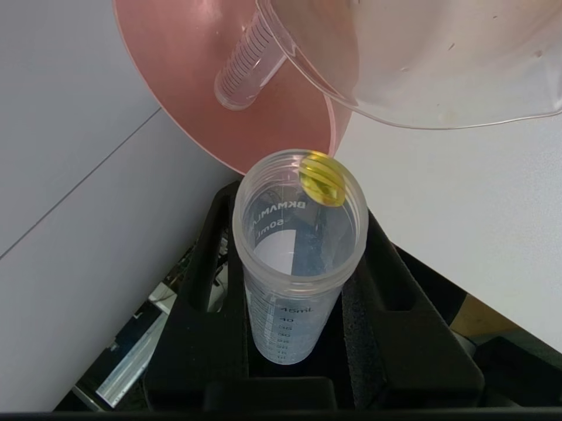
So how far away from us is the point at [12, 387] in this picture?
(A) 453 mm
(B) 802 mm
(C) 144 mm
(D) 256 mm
A
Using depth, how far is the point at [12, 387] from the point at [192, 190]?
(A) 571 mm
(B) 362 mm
B
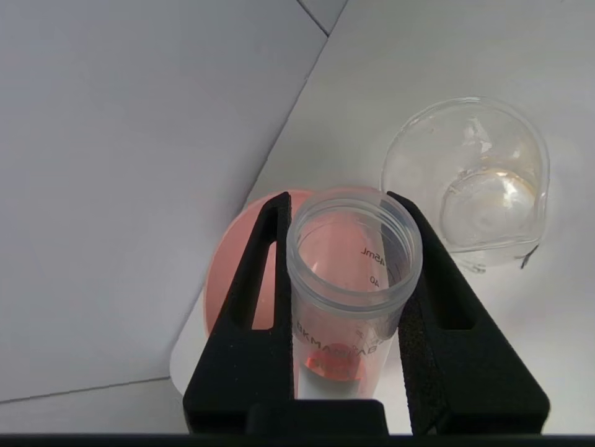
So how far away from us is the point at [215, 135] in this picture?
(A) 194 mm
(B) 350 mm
B
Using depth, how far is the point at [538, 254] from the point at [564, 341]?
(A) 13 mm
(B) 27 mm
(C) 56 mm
C
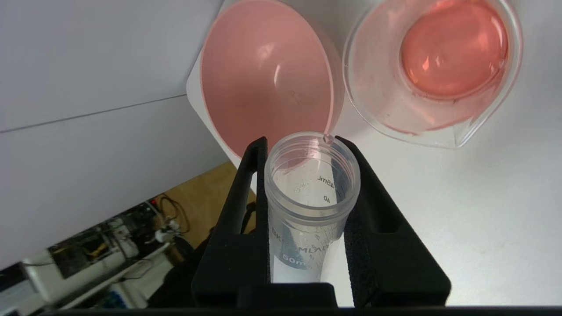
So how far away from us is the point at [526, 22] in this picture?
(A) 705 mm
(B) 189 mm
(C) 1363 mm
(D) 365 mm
B
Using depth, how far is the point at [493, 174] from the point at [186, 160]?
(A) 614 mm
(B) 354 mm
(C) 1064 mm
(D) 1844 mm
A
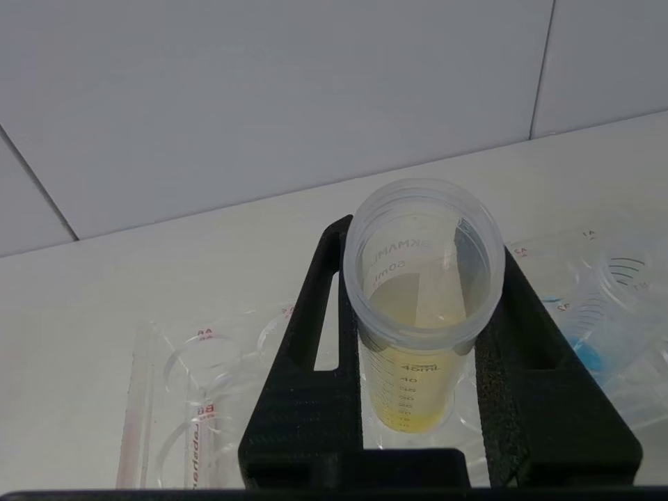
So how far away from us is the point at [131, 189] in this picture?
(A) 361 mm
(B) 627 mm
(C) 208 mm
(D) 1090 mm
A
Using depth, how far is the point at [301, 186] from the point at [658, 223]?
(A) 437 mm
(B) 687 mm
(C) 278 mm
C
